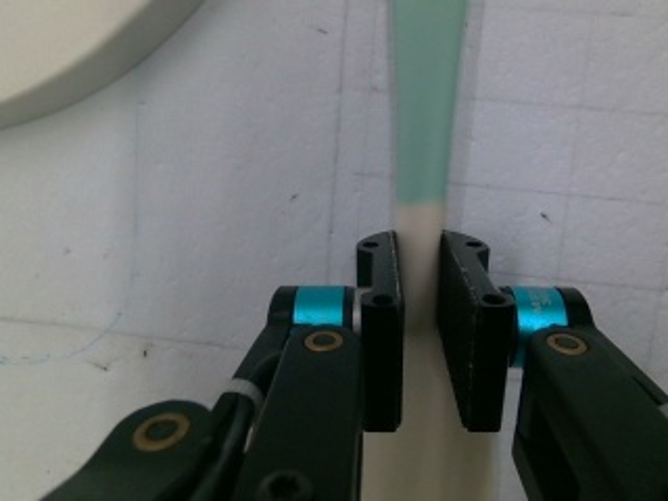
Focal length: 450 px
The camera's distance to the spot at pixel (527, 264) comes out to 10.4 centimeters.
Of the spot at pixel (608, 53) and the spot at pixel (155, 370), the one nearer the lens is the spot at pixel (608, 53).
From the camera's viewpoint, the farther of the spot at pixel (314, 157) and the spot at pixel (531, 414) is the spot at pixel (314, 157).
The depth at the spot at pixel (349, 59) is 10.5 centimeters.
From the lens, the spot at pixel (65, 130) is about 12.1 centimeters away.
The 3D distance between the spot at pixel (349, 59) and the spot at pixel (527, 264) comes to 6.4 centimeters.
